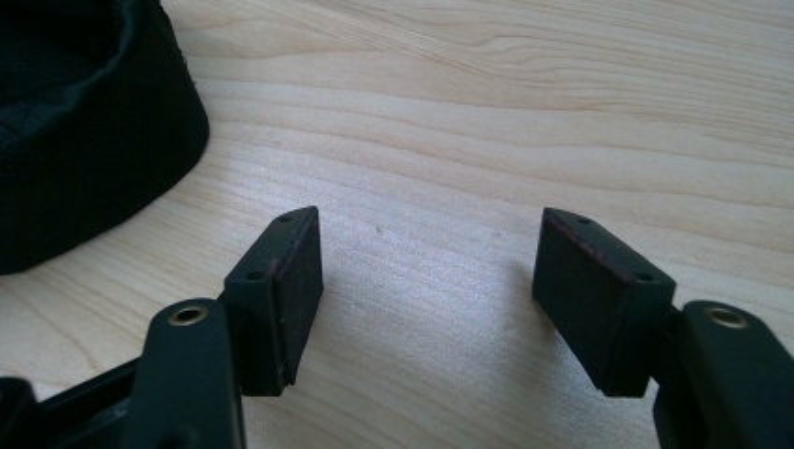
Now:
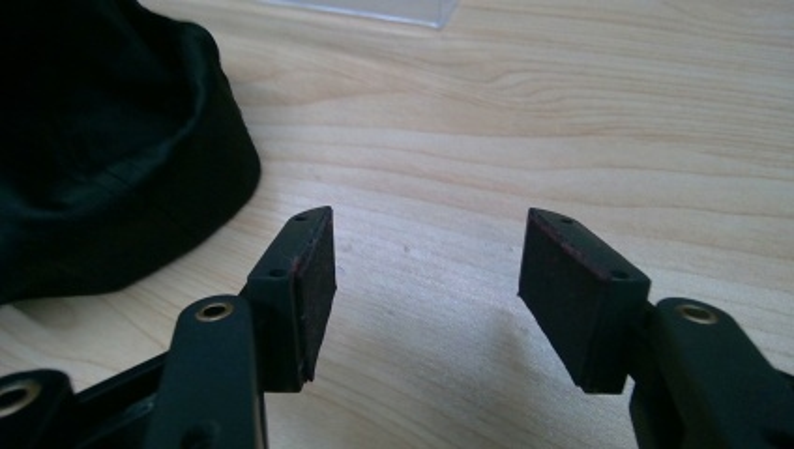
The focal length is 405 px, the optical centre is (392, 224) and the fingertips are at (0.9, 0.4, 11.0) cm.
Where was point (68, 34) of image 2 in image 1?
out of view
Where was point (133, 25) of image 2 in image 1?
out of view
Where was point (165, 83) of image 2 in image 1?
[86, 15]
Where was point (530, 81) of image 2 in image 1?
[522, 47]
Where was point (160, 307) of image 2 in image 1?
[74, 293]
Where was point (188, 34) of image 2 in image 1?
out of view
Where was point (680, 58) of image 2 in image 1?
[681, 33]
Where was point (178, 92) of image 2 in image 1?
[105, 30]
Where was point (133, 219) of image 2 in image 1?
[31, 182]
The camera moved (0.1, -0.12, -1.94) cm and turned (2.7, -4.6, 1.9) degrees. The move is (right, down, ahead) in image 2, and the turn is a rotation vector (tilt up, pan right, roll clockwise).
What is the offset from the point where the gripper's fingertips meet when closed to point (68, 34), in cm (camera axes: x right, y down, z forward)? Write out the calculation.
Same point in image 1: out of view, so can't triangulate
Estimated depth ≈ 12.9 cm
Right of the camera = (x - centre x) × depth / focal length = (68 - 392) × 12.9 / 405 = -10.3 cm
Down from the camera = (y - centre y) × depth / focal length = (34 - 224) × 12.9 / 405 = -6.1 cm
Offset = (right, down, depth) - fingertips = (-10.3, -6.1, 12.9) - (0.9, 0.4, 11.0) = (-11.2, -6.5, 1.9) cm
Between the fingers? no
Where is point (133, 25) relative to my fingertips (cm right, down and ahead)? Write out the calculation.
Same point in image 1: out of view, so can't triangulate
Estimated depth ≈ 14.3 cm
Right of the camera ≈ -9.2 cm
Down from the camera ≈ -7.2 cm
Offset = (right, down, depth) - fingertips = (-9.2, -7.2, 14.3) - (0.9, 0.4, 11.0) = (-10.1, -7.6, 3.3) cm
Between the fingers? no
